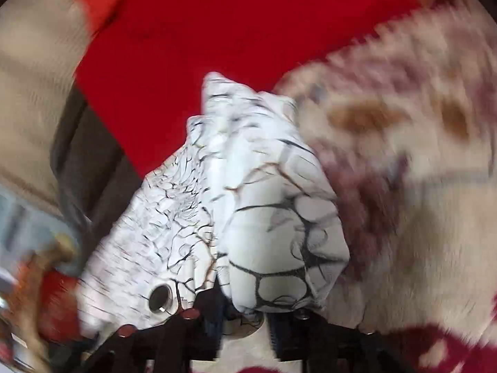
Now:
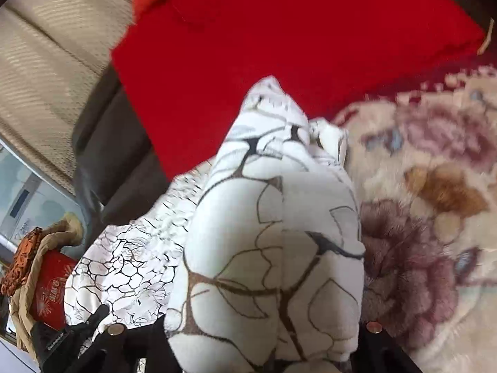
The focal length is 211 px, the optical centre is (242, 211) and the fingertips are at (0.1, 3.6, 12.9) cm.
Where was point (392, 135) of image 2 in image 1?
[317, 89]
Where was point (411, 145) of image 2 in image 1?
[333, 92]
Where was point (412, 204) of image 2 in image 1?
[337, 139]
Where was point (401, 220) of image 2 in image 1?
[330, 154]
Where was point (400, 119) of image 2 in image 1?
[324, 74]
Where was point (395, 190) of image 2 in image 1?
[323, 131]
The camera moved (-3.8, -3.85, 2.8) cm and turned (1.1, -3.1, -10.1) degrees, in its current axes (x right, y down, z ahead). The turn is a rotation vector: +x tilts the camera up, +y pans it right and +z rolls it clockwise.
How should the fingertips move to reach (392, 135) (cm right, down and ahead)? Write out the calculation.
In image 1: (317, 89)
Lens distortion: too large to triangulate
Depth ~ 17.5 cm
Right of the camera ~ 16.3 cm
Down from the camera ~ -8.2 cm
From the fingertips = (right, down, depth) - fingertips = (16.3, -8.2, 17.5) - (0.1, 3.6, 12.9) = (16.2, -11.8, 4.6) cm
Would the fingertips close on that exact spot? no
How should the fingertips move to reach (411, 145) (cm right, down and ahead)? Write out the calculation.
In image 1: (333, 92)
Lens distortion: too large to triangulate
Depth ~ 15.4 cm
Right of the camera ~ 17.1 cm
Down from the camera ~ -6.7 cm
From the fingertips = (right, down, depth) - fingertips = (17.1, -6.7, 15.4) - (0.1, 3.6, 12.9) = (17.0, -10.3, 2.5) cm
Would the fingertips close on that exact spot? no
